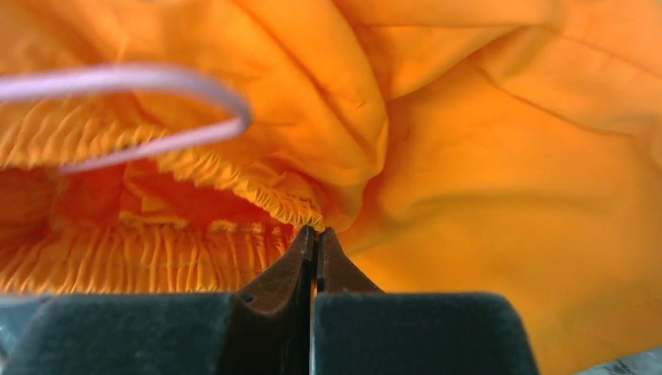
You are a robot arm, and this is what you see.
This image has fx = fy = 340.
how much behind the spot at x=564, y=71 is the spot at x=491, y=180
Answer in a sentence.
The extra depth of the spot at x=491, y=180 over the spot at x=564, y=71 is 36 mm.

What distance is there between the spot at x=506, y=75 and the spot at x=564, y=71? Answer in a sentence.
In the real scene, the spot at x=506, y=75 and the spot at x=564, y=71 are separated by 23 mm, point to point.

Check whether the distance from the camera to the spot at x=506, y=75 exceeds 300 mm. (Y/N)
N

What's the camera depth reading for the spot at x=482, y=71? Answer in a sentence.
From where the picture was taken, the spot at x=482, y=71 is about 157 mm away.

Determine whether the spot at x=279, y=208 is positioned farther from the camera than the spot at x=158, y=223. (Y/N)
N

